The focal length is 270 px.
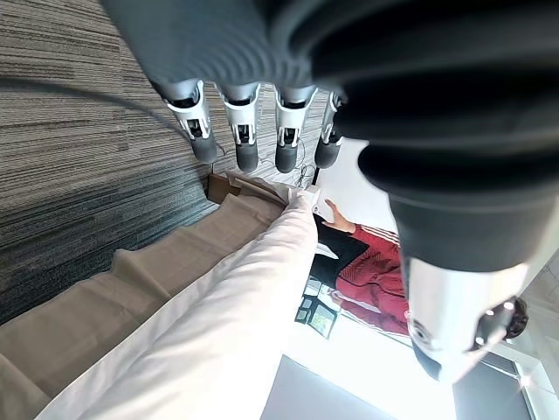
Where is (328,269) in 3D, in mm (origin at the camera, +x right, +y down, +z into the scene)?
(207, 210, 1297)

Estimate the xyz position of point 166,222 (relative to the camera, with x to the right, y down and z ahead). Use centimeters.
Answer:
(-42.9, -1.2, 98.5)

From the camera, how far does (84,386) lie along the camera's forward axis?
352 millimetres

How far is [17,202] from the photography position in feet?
1.889

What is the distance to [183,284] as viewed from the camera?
0.564 meters

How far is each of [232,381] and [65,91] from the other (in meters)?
0.679

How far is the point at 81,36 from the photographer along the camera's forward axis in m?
0.562

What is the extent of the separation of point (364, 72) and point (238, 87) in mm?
53

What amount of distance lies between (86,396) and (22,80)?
57.2 centimetres

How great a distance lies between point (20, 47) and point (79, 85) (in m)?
0.113

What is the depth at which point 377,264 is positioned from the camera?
1.165 m

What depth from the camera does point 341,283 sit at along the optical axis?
1.251 metres

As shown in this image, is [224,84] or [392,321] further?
[392,321]

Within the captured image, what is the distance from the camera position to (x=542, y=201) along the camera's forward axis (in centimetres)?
6.9

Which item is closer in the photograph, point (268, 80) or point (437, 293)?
point (268, 80)

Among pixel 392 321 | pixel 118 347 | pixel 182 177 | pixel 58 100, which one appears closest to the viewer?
pixel 118 347

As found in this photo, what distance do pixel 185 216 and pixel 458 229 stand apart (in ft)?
3.527

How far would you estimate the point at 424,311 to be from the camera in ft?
0.430

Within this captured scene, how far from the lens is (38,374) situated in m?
0.374

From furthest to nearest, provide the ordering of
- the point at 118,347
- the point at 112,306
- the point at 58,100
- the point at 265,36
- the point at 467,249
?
the point at 58,100 → the point at 112,306 → the point at 118,347 → the point at 467,249 → the point at 265,36

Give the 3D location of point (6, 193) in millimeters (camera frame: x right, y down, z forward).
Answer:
(-569, -66, 552)

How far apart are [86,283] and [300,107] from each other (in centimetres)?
55.8

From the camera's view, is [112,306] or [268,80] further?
[112,306]
